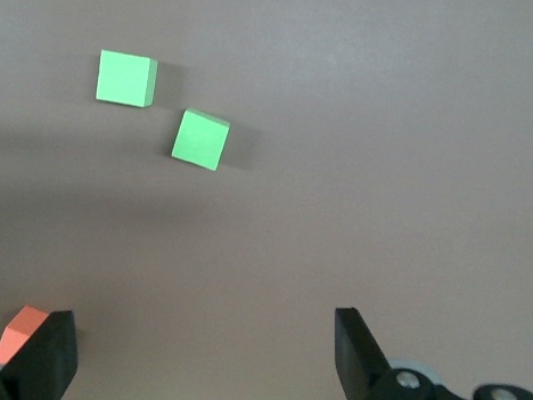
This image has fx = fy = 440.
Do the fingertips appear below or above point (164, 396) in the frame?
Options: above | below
above
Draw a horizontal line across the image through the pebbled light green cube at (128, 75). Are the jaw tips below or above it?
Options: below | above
below
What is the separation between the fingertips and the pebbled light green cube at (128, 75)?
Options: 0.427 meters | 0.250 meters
0.427 meters
